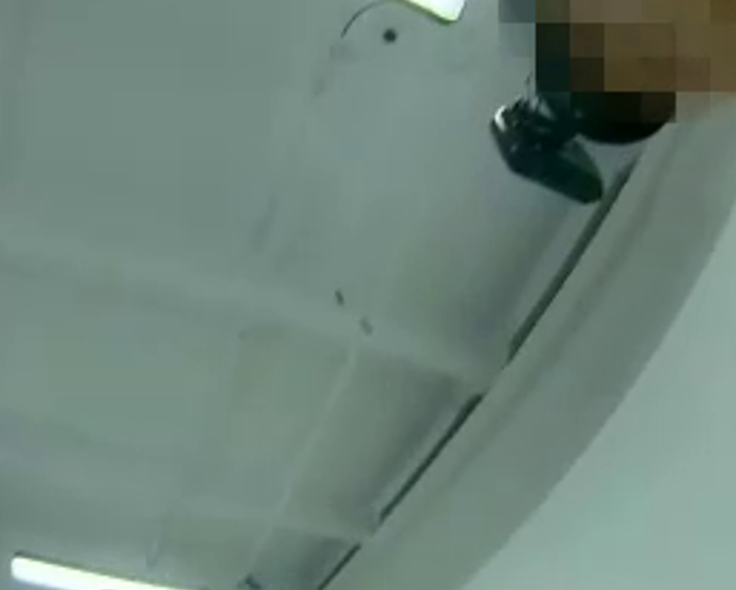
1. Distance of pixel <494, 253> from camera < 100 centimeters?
No
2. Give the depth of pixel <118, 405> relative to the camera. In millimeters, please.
I'd say 2144 millimeters.
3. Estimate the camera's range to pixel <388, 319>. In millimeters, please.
Pixel <388, 319> sits about 2370 millimeters away.
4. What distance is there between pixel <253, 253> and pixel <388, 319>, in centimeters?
Looks like 77.1 centimeters.
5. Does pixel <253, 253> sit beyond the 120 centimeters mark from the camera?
Yes
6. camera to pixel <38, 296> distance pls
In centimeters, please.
Close to 182.2 centimeters.
